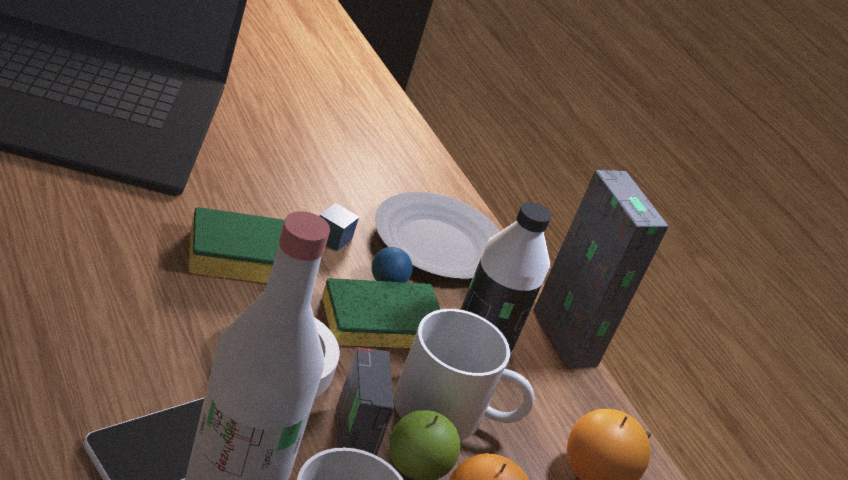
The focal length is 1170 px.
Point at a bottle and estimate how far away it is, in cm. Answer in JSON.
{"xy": [266, 369], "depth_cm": 78.1}
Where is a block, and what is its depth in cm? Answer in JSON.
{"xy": [339, 226], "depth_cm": 122.2}
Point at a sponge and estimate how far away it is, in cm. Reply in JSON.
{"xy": [376, 311], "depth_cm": 113.9}
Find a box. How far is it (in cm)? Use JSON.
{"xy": [365, 401], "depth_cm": 95.9}
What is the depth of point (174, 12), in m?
1.404
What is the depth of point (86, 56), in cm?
137.8
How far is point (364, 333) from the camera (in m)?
1.119
